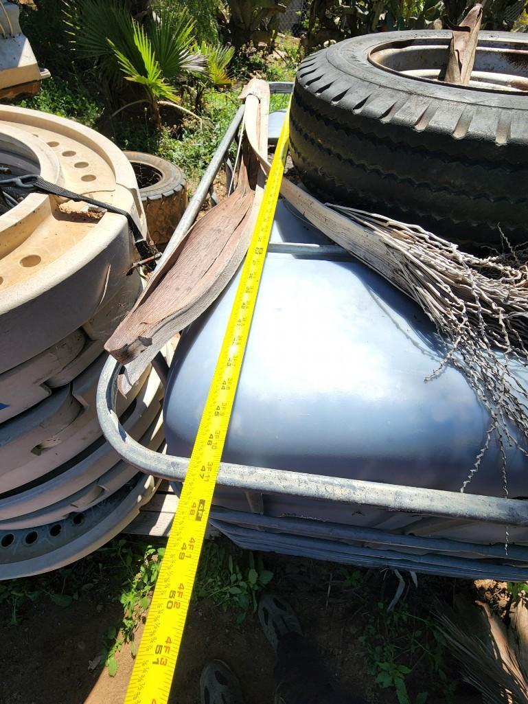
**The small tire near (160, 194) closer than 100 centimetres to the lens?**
No

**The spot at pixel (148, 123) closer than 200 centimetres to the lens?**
No

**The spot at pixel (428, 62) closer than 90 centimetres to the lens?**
No

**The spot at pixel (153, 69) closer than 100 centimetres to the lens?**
No

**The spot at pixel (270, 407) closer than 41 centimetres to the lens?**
No

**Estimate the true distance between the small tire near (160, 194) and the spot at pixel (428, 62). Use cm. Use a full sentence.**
The estimated distance from the spot at pixel (428, 62) to the small tire near (160, 194) is 114 centimetres.

